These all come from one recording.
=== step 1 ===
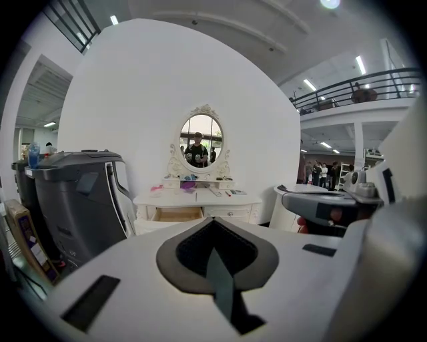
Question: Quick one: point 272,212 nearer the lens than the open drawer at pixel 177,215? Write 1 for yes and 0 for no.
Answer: 0

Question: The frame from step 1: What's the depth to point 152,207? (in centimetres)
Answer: 61.5cm.

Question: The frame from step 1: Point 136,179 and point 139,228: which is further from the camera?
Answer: It's point 136,179.

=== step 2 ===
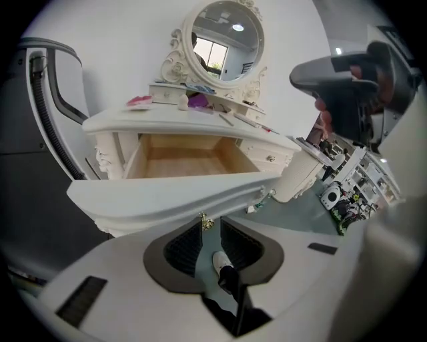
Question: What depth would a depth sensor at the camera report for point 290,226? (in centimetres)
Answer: The camera is 98.3cm from point 290,226.

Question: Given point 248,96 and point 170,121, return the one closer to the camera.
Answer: Point 170,121, it seems.

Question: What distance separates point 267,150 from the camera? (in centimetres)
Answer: It's roughly 42.4cm from the lens.

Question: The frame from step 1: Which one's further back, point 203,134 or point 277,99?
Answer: Point 277,99, I'd say.

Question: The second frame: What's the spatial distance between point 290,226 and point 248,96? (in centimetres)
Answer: About 148.2cm.

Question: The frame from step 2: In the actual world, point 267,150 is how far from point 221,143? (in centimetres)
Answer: I'd say 21.4cm.

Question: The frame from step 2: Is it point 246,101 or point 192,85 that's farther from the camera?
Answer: The more distant is point 246,101.

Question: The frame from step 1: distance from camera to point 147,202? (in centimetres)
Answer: The camera is 56.5cm from point 147,202.

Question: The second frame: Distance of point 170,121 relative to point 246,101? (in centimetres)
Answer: 54.9cm

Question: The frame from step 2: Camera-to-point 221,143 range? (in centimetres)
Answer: The camera is 42.2cm from point 221,143.

